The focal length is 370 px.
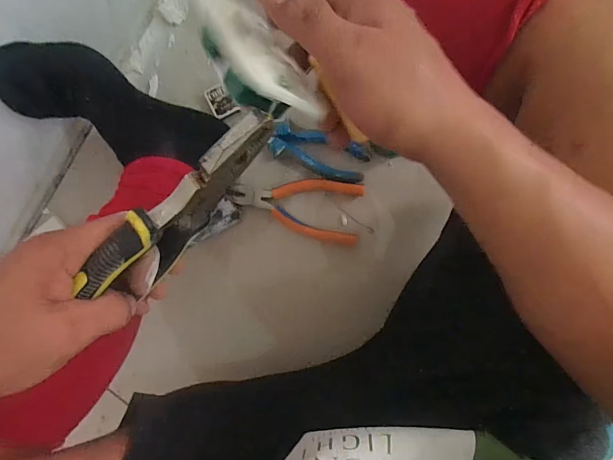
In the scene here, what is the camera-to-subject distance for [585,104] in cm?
24.3

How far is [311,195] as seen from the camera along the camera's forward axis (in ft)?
1.556

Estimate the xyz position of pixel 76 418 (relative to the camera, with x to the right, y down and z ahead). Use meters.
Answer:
(-0.198, 0.162, 0.322)

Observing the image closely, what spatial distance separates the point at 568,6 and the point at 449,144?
15.6 cm

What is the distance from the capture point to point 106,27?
404 millimetres

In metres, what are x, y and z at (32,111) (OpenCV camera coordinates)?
(-0.269, -0.116, 0.368)

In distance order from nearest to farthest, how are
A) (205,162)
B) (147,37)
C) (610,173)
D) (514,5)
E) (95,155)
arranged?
(205,162), (610,173), (514,5), (147,37), (95,155)

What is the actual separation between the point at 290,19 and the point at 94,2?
0.998 feet

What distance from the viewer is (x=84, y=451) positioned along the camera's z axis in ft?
1.020

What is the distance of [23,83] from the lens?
1.135ft

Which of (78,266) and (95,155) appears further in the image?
(95,155)

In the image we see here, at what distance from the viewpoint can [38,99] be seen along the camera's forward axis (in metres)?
0.360

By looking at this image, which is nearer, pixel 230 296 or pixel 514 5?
pixel 514 5

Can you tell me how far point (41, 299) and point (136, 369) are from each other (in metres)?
0.395

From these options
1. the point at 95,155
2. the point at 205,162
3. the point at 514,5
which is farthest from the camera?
the point at 95,155

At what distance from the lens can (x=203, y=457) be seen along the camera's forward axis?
429mm

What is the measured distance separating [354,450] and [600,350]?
0.551 feet

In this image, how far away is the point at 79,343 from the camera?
0.669 feet

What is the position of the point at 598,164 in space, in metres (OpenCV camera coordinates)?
(0.186, -0.042, 0.240)

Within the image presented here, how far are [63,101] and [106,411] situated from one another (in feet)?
1.398

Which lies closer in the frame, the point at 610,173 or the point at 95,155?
the point at 610,173

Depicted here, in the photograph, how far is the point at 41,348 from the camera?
19.3 cm

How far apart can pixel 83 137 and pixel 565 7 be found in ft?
1.723
